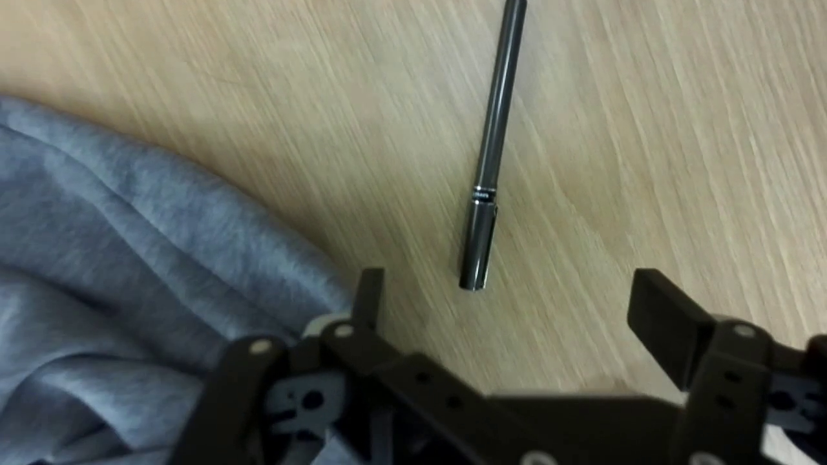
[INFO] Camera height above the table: 9 inches
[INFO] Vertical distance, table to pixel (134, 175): 1 inch
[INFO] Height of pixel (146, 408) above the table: 3 inches
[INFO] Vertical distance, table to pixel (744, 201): 0 inches
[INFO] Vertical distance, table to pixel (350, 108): 0 inches
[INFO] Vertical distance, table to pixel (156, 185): 1 inch
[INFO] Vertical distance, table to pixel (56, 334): 3 inches
